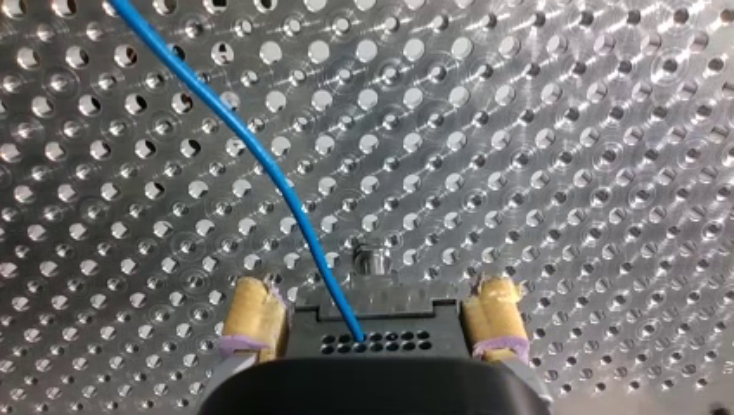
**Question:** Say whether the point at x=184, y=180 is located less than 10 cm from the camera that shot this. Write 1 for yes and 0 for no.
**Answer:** 0

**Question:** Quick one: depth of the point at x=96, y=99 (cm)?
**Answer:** 22.4 cm

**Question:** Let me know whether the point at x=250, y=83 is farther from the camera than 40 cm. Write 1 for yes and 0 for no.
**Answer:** 0

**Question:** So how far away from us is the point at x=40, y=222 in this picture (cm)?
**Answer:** 24.9 cm

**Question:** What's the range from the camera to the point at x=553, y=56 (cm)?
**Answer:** 22.2 cm

